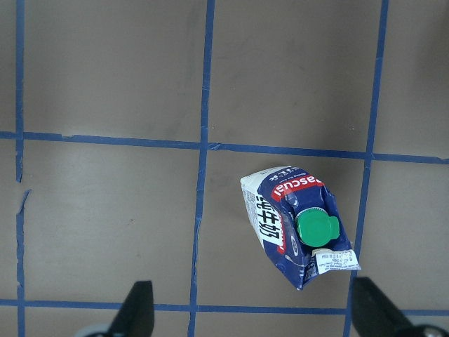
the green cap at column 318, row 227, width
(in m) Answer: About 0.035 meters
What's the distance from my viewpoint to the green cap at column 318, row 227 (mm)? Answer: About 270 millimeters
